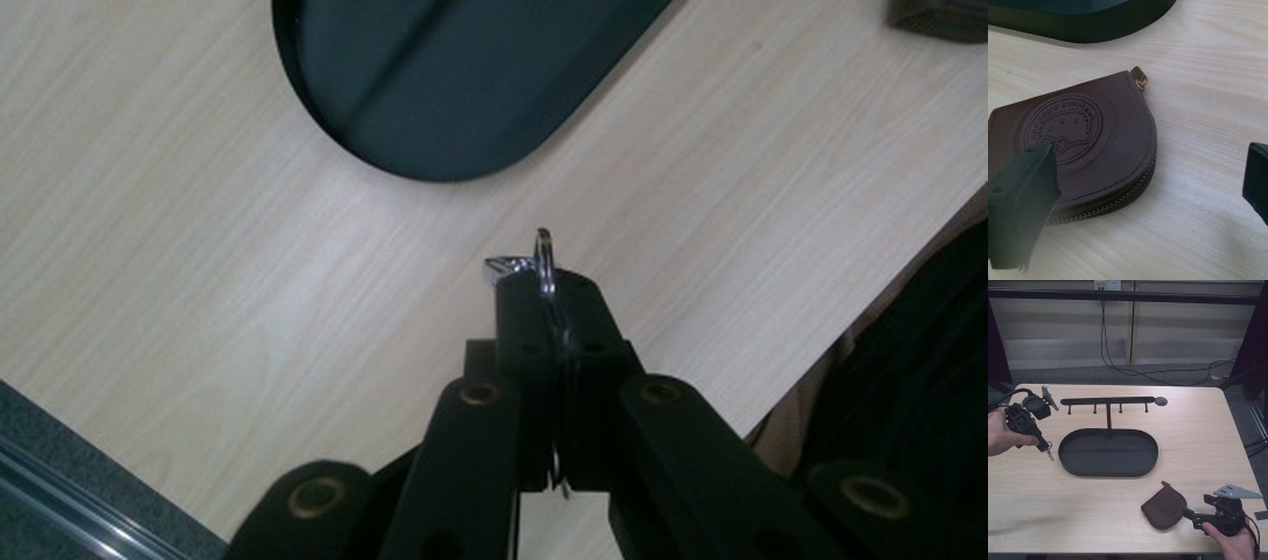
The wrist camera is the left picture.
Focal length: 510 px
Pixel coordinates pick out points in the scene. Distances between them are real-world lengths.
Judging from the image, how far is the spot at 457,126 from the spot at 325,213? That's roughly 0.084 m.
From this vantage point, how far off is the spot at 580,139? It's 0.271 m away.
distance from camera to the spot at 457,126? It's 0.268 m away.
distance from the spot at 68,82 to the spot at 420,153? roughly 0.182 m
What's the distance to the spot at 420,153 from the camera position? 0.269 m.
Let me know the depth of the spot at 68,82. Around 0.257 m.
Give me the depth of the spot at 504,185. Maybe 0.273 m.
How much distance separates the camera from the spot at 700,323? I'd estimate 0.288 m.
